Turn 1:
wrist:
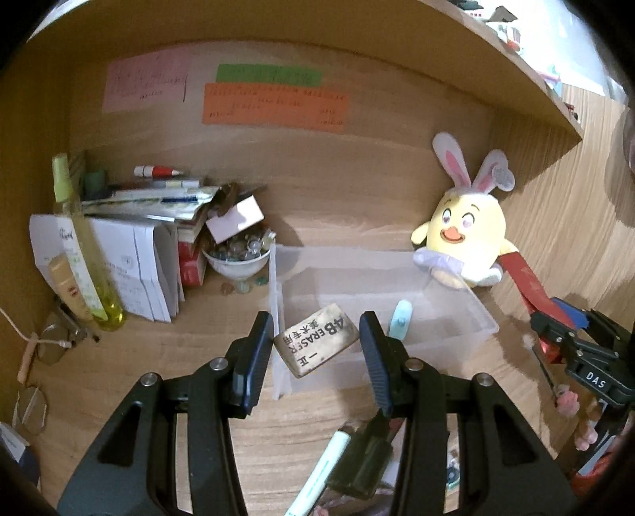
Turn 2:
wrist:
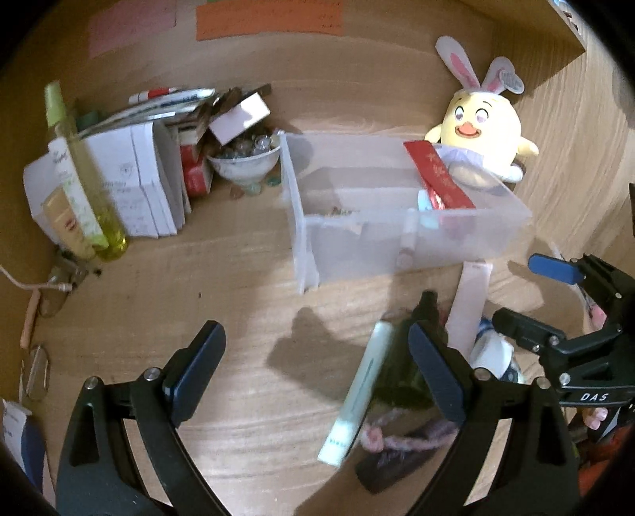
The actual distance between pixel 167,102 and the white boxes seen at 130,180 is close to 3.6 inches.
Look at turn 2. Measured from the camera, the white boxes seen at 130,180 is 7.2 inches away.
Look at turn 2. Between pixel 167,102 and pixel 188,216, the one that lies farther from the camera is pixel 188,216.
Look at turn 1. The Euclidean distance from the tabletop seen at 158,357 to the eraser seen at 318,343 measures 8.4 inches.
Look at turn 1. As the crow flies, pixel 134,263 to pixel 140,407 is 8.3 inches.
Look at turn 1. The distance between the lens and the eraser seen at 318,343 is 4.7 inches.
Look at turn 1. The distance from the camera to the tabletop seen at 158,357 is 8.5 inches.
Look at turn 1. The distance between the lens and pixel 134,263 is 8.0 inches.
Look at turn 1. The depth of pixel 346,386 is 8.9 inches.
